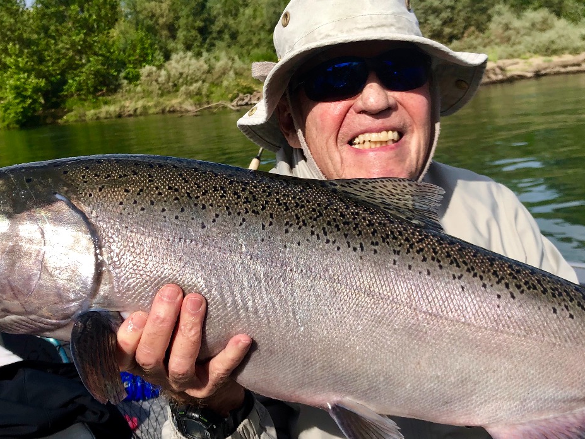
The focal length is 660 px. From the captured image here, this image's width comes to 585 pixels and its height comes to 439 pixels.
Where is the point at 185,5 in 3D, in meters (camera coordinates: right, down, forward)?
(-9.01, -18.03, 56.66)

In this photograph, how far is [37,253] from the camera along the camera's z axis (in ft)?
6.30

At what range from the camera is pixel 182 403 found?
2.12 metres

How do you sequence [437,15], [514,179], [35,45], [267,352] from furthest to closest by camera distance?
[35,45], [437,15], [514,179], [267,352]

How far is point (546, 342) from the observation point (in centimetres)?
206

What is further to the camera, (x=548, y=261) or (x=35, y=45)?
(x=35, y=45)

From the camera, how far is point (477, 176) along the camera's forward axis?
293 centimetres

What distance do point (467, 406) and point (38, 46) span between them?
61.3 meters

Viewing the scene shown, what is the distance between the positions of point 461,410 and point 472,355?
6.8 inches

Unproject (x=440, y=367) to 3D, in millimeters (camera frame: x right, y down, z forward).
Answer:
(449, 450, 1987)

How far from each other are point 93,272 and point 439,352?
1.05m

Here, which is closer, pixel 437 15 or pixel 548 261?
pixel 548 261

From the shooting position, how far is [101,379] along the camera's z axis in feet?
6.11

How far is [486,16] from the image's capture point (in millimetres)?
46730

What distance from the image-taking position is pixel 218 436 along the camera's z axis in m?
2.09

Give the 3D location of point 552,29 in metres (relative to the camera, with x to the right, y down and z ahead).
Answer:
(16.11, -11.77, 40.95)

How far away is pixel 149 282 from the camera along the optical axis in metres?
1.92

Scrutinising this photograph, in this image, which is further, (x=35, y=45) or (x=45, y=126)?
(x=35, y=45)

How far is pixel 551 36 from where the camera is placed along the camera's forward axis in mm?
39476

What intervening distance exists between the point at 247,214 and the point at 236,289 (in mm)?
246

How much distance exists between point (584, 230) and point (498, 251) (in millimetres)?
8483

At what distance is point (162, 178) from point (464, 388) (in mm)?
1137

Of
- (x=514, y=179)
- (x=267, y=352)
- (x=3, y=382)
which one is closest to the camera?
(x=267, y=352)
